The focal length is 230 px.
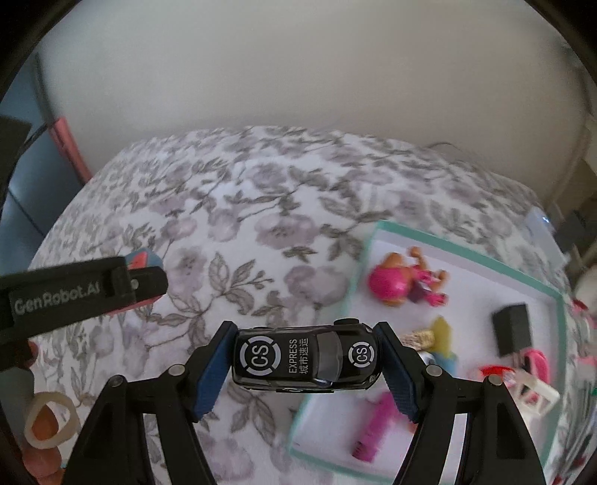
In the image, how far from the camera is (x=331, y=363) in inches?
3.39

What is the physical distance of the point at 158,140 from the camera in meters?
0.537

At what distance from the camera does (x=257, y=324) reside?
0.211 meters

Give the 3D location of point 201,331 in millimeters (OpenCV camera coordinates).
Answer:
(-102, 69, 209)

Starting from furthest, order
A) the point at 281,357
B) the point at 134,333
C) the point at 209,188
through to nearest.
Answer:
the point at 209,188, the point at 134,333, the point at 281,357

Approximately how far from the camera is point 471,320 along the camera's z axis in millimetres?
186

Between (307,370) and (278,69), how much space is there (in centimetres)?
53.7

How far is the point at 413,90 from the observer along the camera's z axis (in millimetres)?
311

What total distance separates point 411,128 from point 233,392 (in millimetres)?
528

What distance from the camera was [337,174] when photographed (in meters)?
0.325

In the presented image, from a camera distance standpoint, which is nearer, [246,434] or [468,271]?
[246,434]

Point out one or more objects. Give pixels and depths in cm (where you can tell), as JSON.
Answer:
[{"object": "red-and-blue block", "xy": [144, 258], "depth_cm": 12.3}, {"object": "small toys", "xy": [522, 373]}, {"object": "green-rimmed tray", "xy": [476, 287], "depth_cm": 20.4}]

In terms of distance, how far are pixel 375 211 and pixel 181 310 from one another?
0.856ft

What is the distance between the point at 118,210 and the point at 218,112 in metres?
0.352

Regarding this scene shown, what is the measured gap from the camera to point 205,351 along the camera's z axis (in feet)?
0.268

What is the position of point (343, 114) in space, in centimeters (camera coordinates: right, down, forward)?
(8.5, -31.4, 40.7)

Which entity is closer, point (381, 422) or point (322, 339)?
point (322, 339)

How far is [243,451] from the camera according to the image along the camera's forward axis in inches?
5.62
